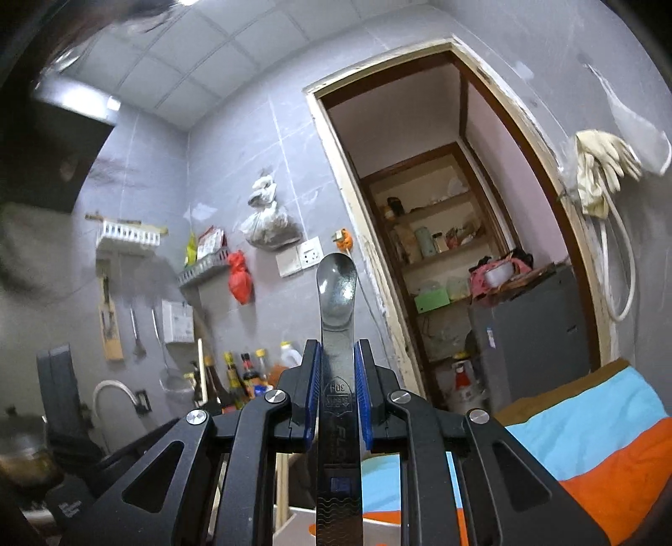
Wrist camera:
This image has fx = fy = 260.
> Less than 40 centimetres between the lens and pixel (387,261)? Yes or no?
no
> Looking at this photo, what's the depth of pixel (525,208)? In centimeters, please.
118.1 centimetres
> Does pixel (355,404) lie farther from the camera than pixel (187,222)? Yes or no?
no
